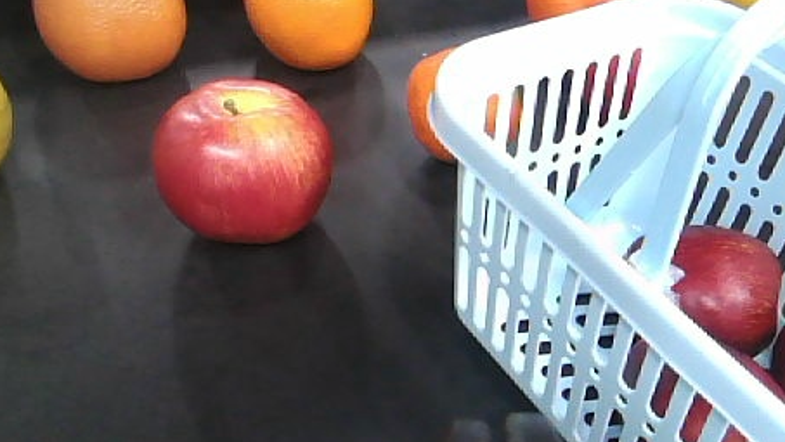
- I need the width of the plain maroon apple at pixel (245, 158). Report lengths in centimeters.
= 9.3
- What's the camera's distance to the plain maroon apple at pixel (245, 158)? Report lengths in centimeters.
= 45.0
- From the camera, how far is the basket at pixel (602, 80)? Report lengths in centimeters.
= 46.0
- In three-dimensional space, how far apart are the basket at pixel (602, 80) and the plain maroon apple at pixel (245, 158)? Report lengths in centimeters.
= 19.4
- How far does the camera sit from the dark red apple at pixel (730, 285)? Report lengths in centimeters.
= 42.4
